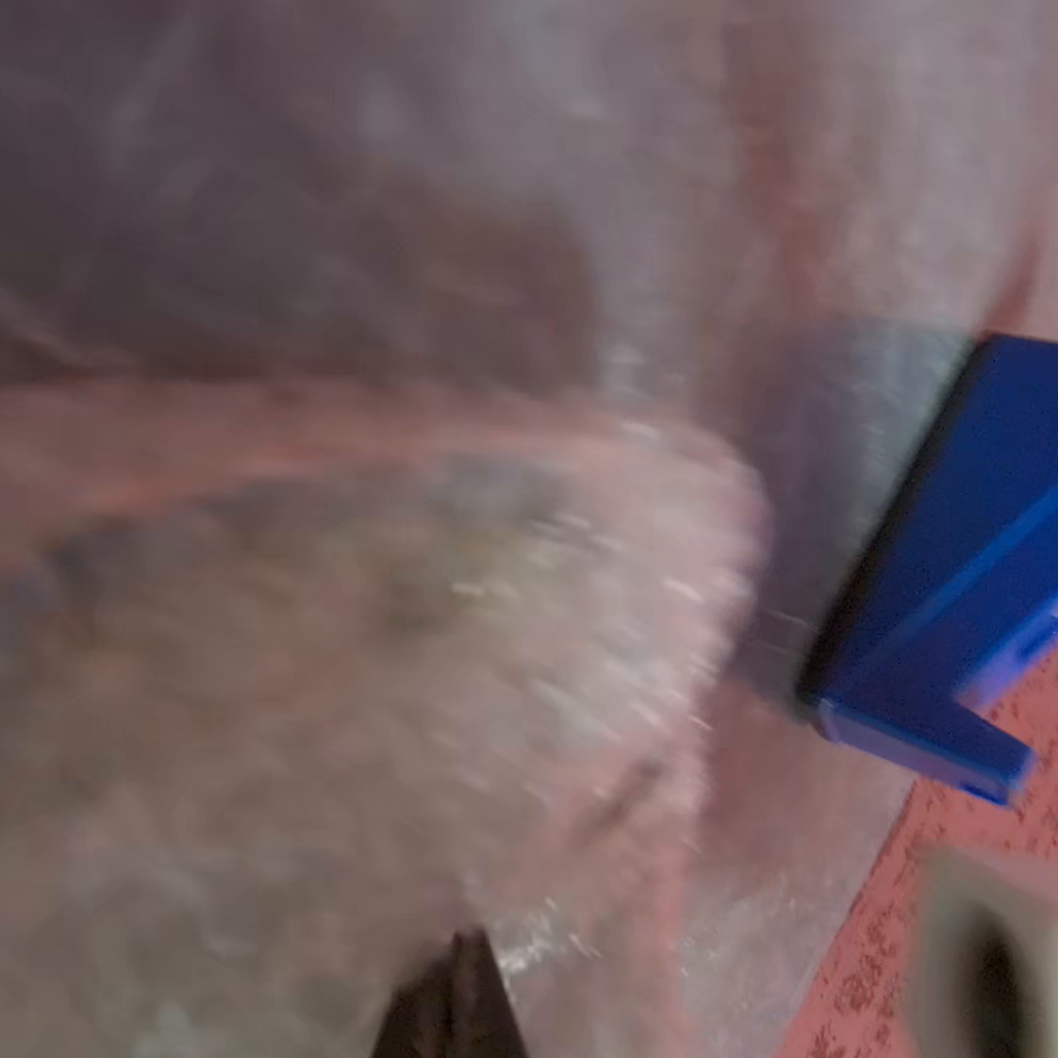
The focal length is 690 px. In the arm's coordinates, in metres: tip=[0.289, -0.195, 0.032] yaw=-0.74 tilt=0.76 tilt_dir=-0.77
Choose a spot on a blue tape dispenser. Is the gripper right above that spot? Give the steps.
Blue tape dispenser: at (997, 556)
Going straight down, the gripper lands at: (359, 863)
Gap right in the image ≈ 0.235 m
Gap up in the image ≈ -0.018 m (measured in the arm's xy plane; from this camera angle, the point appears above the landing spot)
Image right, in the arm's axes = (cos(yaw), sin(yaw)) = (cos(-0.74), sin(-0.74)) = (0.738, -0.674)
Image up, in the arm's axes = (-sin(yaw), cos(yaw)) = (0.674, 0.738)
Move = gap right · image right + gap up · image up = 0.235 · (0.738, -0.674) + (-0.018) · (0.674, 0.738) = (0.161, -0.172) m
Goal = tip + move = (0.289, -0.195) + (0.161, -0.172) = (0.450, -0.367) m
Length of the move = √(0.161² + (-0.172)²) = 0.236 m
Lined up (within 0.02 m)? 0.236 ≥ 0.02, so no
